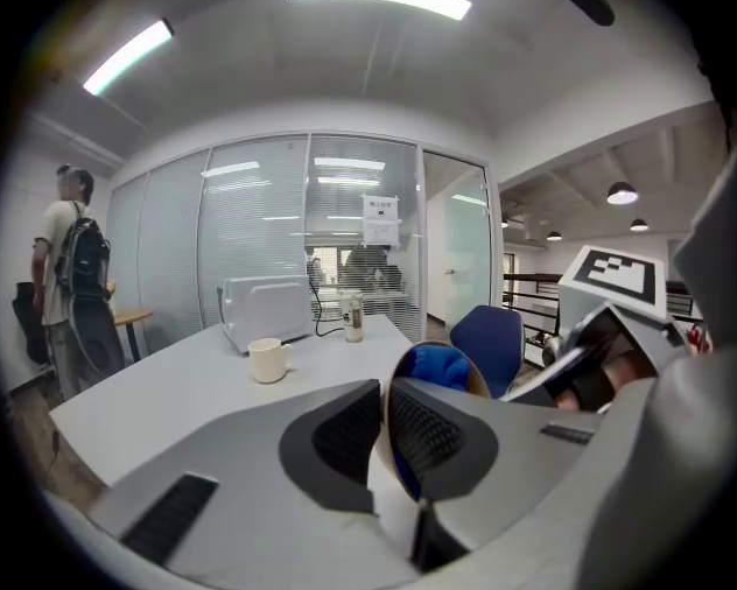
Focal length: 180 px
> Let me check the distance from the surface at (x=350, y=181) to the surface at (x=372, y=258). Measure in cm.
Around 72.3 centimetres.
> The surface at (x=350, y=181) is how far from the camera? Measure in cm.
That's 138.0 centimetres.
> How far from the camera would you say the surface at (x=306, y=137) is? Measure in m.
That's 1.241 metres.
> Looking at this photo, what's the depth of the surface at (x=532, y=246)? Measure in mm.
Somewhere near 2968 millimetres.
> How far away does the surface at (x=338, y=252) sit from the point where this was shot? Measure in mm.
It's roughly 1451 millimetres from the lens.
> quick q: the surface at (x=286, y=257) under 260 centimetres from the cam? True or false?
true
